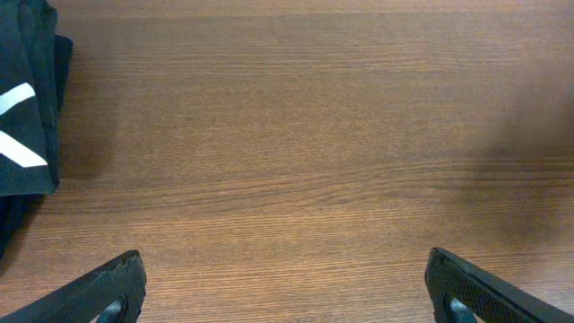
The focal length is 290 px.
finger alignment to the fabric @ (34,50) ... 25 centimetres left / 5 centimetres up
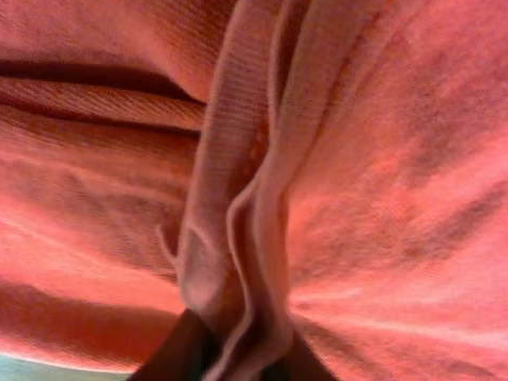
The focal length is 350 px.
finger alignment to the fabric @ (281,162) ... 1 centimetre right / 5 centimetres up
